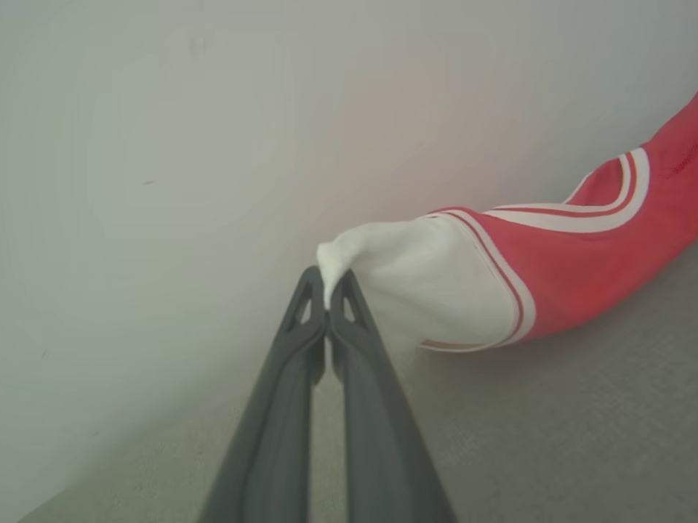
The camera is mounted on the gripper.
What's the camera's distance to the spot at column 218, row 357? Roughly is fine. Approx. 450 millimeters
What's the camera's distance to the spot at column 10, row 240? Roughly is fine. Approx. 328 millimeters
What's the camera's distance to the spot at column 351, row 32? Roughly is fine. Approx. 347 millimeters
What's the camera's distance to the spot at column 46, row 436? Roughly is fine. Approx. 425 millimeters
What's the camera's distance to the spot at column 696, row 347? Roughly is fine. Approx. 199 millimeters
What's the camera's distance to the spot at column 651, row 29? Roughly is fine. Approx. 455 millimeters
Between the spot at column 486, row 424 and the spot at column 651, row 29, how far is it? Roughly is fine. Approx. 582 millimeters
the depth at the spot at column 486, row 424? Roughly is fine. Approx. 208 millimeters
